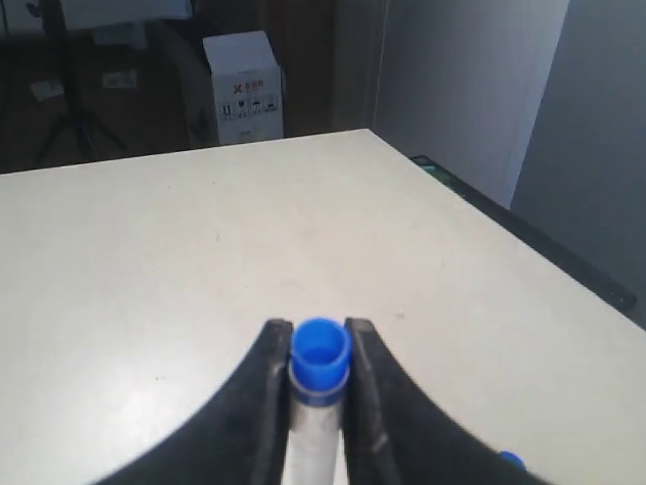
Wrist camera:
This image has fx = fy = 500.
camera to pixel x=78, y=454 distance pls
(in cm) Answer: Relative to the camera, pixel x=78, y=454 sits at a depth of 32.8 centimetres.
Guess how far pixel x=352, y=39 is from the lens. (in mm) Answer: In camera coordinates, pixel x=352, y=39 has a depth of 1550 millimetres.
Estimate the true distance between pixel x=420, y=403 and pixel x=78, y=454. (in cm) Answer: Between pixel x=420, y=403 and pixel x=78, y=454, the distance is 31.9 centimetres.
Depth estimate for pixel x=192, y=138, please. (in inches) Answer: From the viewpoint of this photo, pixel x=192, y=138 is 65.7 inches away.
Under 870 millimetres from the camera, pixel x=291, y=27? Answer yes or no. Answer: no
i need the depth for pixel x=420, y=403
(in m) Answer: The depth of pixel x=420, y=403 is 0.082 metres.
